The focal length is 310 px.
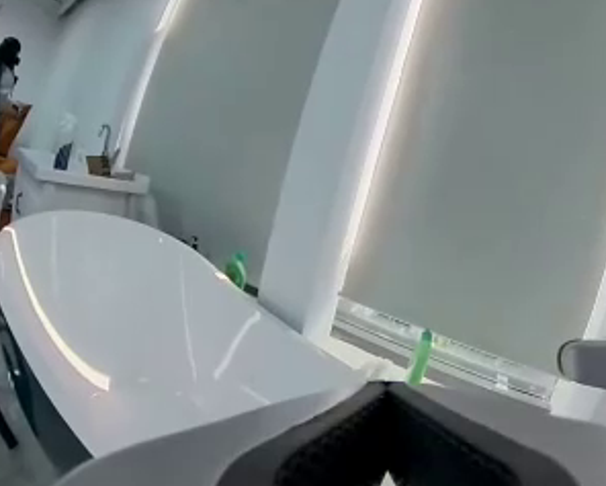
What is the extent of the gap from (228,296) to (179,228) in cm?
69.4

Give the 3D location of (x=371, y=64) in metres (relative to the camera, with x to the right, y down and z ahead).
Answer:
(0.179, -0.520, 0.804)

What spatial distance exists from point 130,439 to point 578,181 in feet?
4.842

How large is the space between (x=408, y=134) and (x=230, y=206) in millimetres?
802

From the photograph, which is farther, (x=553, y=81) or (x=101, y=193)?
(x=101, y=193)

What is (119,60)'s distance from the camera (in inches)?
74.50

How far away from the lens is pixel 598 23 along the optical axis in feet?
1.750

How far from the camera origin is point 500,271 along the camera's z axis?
737mm

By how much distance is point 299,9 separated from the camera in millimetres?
1187

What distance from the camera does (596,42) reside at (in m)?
0.546

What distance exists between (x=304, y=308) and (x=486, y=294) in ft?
1.756

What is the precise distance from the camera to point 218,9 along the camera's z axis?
1.502 meters

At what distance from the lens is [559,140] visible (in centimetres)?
63.7

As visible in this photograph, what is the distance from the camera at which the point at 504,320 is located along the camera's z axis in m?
0.727

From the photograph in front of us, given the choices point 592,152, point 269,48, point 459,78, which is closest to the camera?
point 592,152

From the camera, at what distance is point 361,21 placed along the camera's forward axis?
2.696ft

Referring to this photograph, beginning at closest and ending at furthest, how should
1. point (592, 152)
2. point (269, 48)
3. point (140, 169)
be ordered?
1. point (592, 152)
2. point (269, 48)
3. point (140, 169)

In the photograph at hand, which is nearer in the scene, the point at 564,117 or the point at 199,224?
the point at 564,117

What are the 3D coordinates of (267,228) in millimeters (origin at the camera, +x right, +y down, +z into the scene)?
(-141, -56, 1231)

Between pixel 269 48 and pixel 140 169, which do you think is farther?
pixel 140 169

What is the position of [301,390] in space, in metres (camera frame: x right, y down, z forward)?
(-0.014, 0.401, 0.810)

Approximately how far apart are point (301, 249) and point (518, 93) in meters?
0.803

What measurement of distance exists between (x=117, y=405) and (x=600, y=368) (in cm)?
121.3
